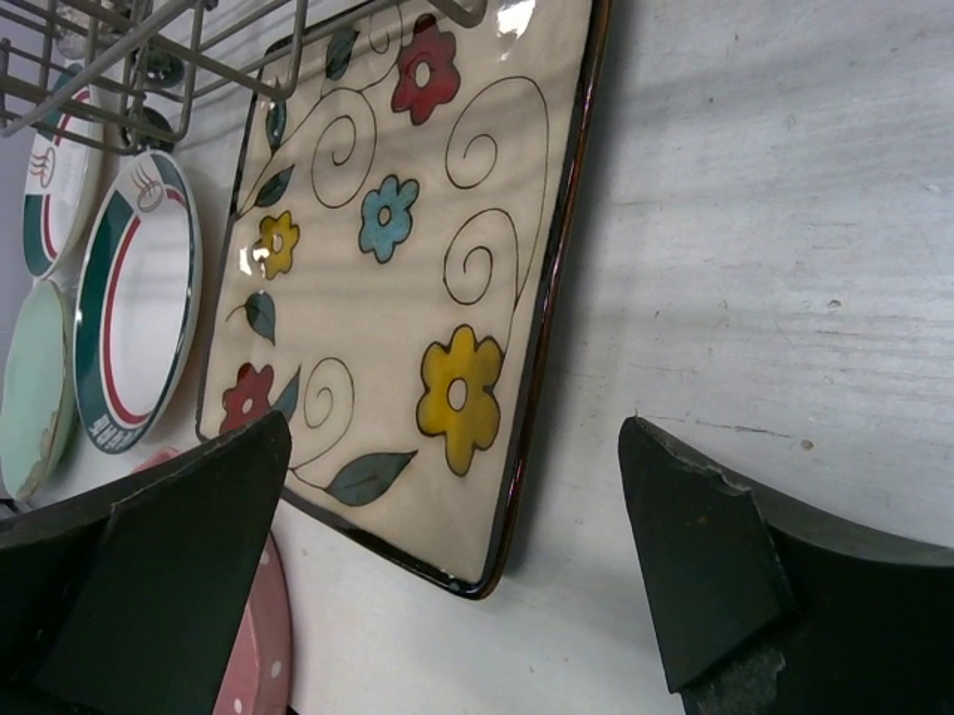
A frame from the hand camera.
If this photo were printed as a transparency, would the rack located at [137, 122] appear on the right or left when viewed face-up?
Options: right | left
left
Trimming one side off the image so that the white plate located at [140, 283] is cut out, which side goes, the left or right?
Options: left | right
left
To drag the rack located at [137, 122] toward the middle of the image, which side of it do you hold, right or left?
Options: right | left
right
